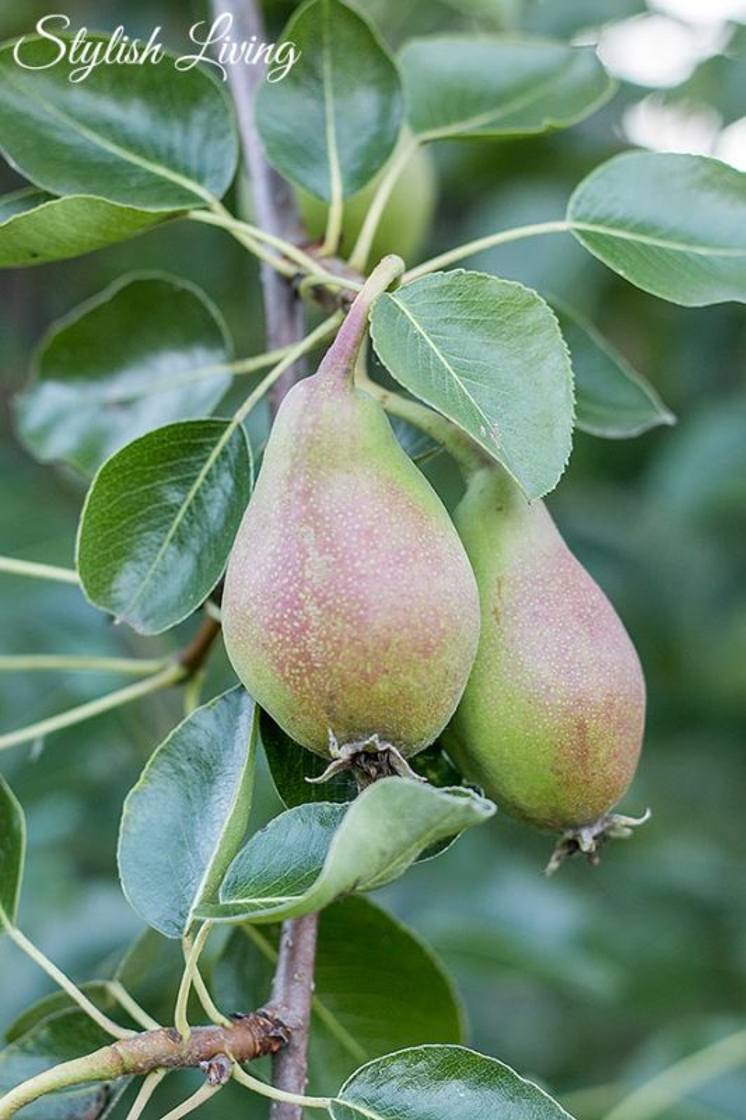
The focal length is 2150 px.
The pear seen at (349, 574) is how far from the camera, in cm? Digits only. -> 35.7
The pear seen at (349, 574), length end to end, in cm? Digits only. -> 8.1
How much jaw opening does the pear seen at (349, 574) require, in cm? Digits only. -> 4.1
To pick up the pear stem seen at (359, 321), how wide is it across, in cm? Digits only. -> 0.4
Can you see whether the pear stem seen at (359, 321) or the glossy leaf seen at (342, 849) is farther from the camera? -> pear stem
